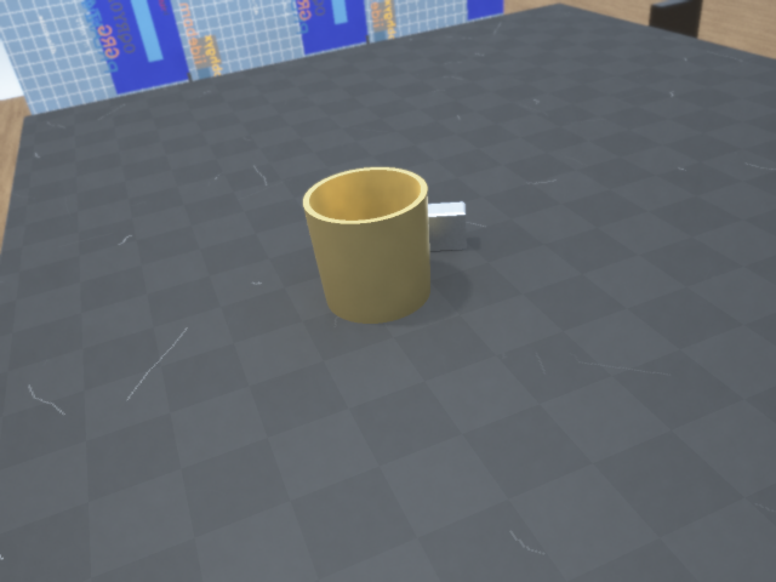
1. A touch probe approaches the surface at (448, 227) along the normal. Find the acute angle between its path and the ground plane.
About 0 deg.
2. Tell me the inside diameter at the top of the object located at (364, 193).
About 0.042 m.
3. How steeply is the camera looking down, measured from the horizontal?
About 34 deg.
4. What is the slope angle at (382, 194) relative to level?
About 88 deg.
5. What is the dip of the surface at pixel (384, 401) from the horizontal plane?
About 0 deg.
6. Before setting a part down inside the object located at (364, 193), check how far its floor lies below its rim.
About 0.043 m.
